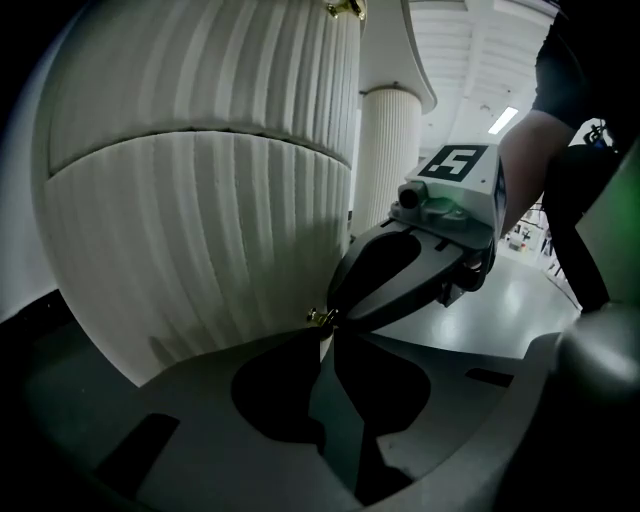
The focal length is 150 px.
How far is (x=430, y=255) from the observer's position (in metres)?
0.091

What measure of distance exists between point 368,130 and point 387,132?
0.280 ft

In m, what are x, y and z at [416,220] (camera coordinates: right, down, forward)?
(0.084, -0.032, 0.121)

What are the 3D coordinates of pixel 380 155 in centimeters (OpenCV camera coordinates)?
(23.5, -41.3, 53.0)

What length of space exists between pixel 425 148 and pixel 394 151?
659.1 cm

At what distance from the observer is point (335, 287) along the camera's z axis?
4.57 inches

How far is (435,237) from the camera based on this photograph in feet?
0.328

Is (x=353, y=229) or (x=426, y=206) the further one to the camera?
(x=353, y=229)

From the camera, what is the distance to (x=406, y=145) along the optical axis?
0.489 metres

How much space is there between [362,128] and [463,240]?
2.408ft

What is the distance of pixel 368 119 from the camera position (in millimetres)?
499

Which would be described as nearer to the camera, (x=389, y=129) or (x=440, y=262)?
(x=440, y=262)

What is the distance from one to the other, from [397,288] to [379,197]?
0.610 m

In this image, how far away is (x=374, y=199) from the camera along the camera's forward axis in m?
0.612

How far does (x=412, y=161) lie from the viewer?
20.73 inches

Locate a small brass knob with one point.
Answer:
[320,315]

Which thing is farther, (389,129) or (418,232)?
(389,129)

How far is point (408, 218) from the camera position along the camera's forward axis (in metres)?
0.128
